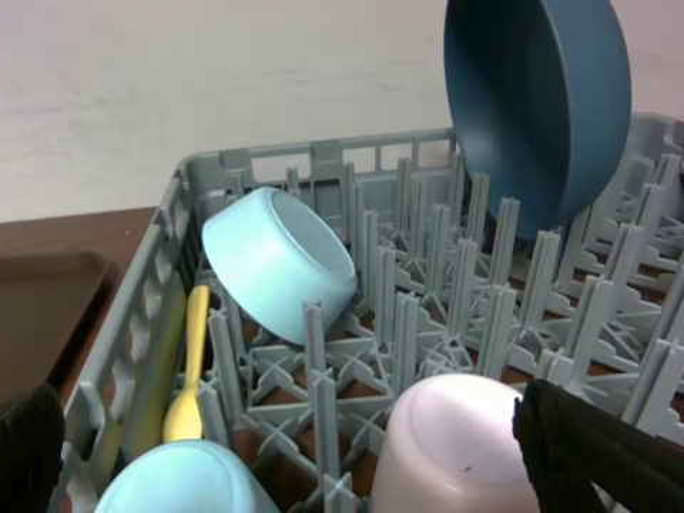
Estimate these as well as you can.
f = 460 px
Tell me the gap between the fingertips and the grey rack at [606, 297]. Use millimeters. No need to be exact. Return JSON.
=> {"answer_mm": 238}
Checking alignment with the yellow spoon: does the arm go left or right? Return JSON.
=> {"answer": "left"}
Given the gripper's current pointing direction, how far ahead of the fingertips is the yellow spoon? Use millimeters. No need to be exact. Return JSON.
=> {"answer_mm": 140}
